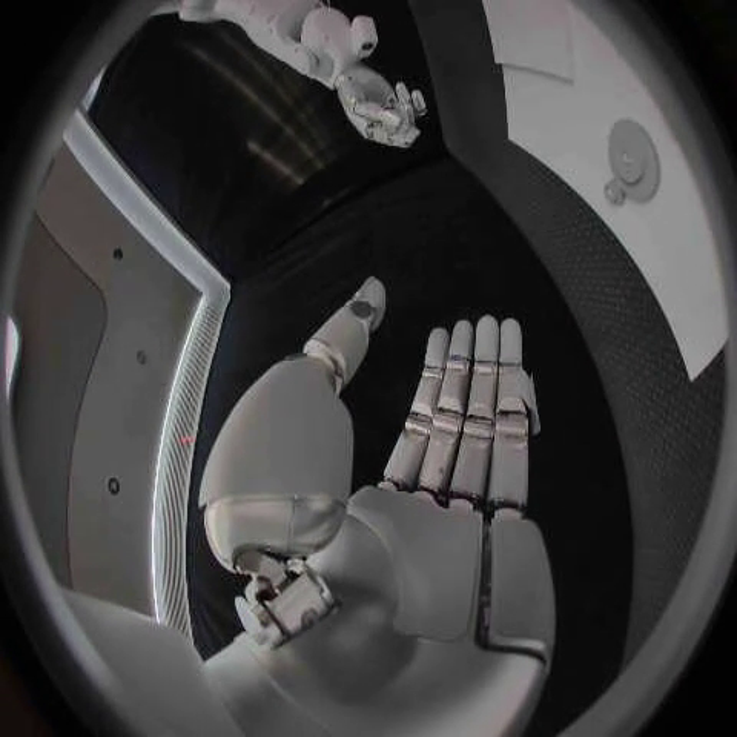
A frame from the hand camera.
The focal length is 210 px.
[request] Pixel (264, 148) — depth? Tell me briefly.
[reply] Around 90.3 cm.
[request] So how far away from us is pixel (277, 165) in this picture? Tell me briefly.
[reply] 101.5 cm.
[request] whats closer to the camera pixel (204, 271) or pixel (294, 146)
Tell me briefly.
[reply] pixel (294, 146)
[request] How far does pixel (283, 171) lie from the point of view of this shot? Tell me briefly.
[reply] About 106.1 cm from the camera.
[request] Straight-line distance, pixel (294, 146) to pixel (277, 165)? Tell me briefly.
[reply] ~14.5 cm
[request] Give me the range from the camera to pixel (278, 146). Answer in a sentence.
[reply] It's about 93.0 cm away.
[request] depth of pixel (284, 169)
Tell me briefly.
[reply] Looks like 105.8 cm.
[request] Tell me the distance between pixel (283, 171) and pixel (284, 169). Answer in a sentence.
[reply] That's roughly 1.3 cm.
